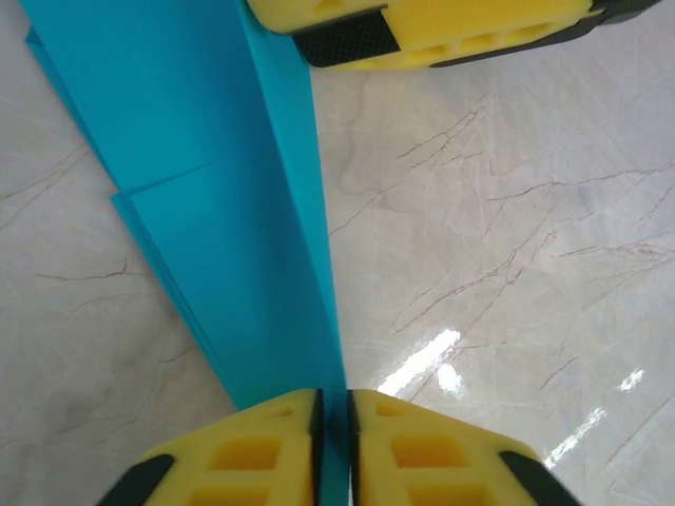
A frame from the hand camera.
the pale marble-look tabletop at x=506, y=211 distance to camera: 12.8 centimetres.
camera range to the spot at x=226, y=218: 9.4 centimetres.
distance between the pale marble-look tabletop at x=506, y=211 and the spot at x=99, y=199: 11.2 centimetres.
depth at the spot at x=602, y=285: 14.1 centimetres.
